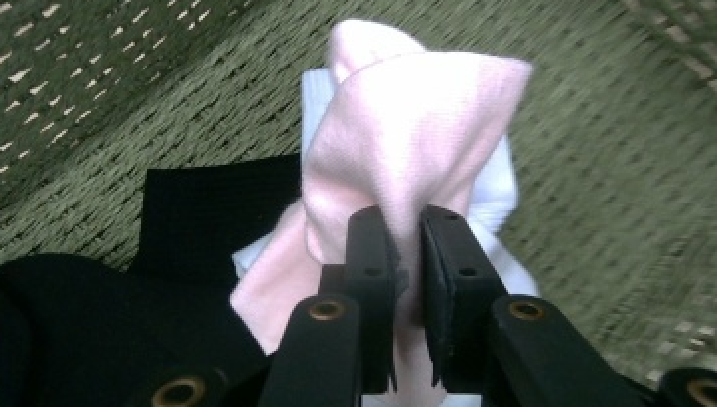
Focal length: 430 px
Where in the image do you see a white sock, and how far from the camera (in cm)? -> 497,189, 21 centimeters
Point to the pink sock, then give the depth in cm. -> 408,126, 10 centimeters
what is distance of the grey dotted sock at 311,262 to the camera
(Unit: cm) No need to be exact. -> I can't spot any grey dotted sock.
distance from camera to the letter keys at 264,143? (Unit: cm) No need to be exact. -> I'd need a view that shows the letter keys, and this one doesn't.
